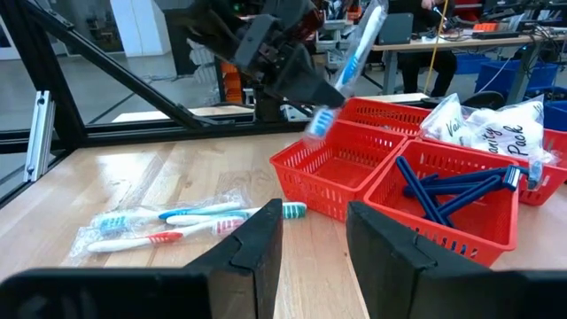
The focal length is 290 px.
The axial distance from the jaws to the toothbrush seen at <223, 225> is 168 mm.
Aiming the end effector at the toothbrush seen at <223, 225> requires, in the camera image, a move down.
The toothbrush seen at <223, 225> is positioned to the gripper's left.
